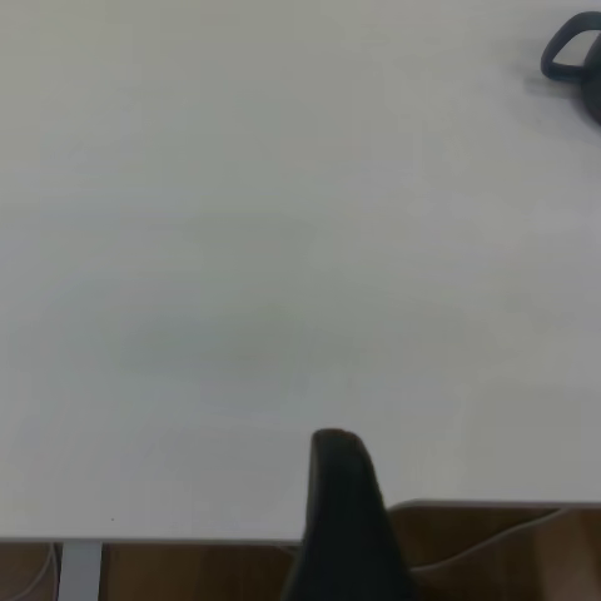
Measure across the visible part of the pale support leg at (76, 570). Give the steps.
Actual span ≈ 6.2 cm
Edges: (61, 570), (100, 572)
Span in the image = sqrt((100 - 61)^2 + (572 - 570)^2) = 39 px
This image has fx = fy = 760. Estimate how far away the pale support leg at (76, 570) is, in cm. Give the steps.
Distance from the camera = focal length * actual span / span in the image = 760 * 6.2 / 39 = 120.8 cm
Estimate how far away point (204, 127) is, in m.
0.577
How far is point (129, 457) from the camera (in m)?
0.467
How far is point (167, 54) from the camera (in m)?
0.609
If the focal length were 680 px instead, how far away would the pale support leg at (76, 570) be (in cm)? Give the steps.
Distance from the camera = focal length * actual span / span in the image = 680 * 6.2 / 39 = 108.1 cm
